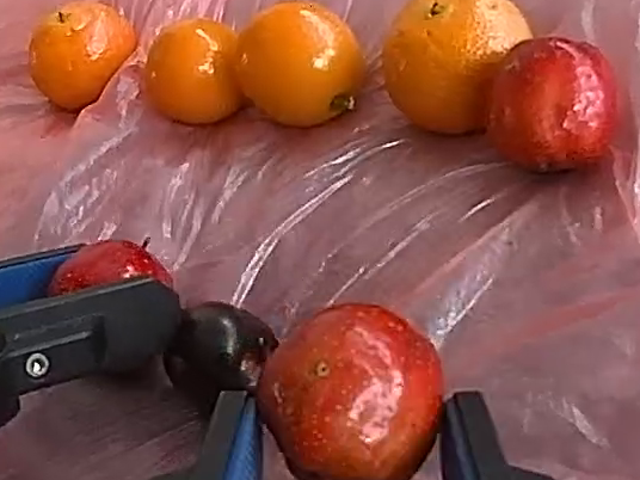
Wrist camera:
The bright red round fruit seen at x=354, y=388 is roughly 3.0 centimeters across.
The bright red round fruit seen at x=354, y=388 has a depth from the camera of 11.1 centimeters.
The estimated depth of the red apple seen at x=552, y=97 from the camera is 16.6 centimeters.
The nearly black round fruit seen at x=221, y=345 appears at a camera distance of 15.6 centimeters.
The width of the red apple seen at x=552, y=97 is 3.1 centimeters.
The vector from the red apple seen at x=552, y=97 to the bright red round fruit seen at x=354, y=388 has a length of 9.1 centimeters.
